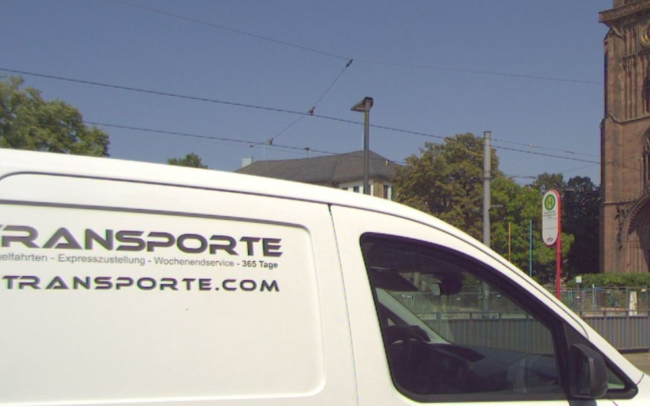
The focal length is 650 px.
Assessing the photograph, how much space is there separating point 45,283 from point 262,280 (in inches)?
20.4

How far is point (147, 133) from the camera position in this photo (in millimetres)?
1868

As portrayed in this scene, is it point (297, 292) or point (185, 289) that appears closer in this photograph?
point (185, 289)

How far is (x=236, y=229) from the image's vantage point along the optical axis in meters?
1.89

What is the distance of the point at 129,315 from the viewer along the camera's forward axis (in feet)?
5.74

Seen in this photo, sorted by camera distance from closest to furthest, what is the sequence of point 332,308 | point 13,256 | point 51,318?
point 51,318 → point 13,256 → point 332,308

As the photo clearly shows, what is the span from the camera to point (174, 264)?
177 cm

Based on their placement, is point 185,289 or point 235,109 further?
point 235,109

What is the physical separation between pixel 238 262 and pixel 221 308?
153 mm

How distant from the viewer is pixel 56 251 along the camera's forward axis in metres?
1.70

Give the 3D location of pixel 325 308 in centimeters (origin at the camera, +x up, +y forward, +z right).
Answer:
(-29, 186, 0)

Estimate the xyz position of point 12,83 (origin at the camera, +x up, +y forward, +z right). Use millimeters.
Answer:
(273, 1781, -761)

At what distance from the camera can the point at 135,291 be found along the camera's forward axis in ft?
5.61

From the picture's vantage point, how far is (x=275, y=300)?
1.82m

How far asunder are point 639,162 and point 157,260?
76777mm

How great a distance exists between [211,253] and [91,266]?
296 millimetres

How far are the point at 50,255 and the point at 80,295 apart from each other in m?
0.12

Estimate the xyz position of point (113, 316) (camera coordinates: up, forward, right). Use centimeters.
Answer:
(-27, 163, -50)

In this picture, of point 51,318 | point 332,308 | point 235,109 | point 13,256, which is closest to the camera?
point 51,318

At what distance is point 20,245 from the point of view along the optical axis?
67.7 inches

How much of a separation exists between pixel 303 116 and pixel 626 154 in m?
76.2

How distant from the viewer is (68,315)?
5.25 ft

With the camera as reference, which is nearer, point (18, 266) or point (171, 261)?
point (18, 266)
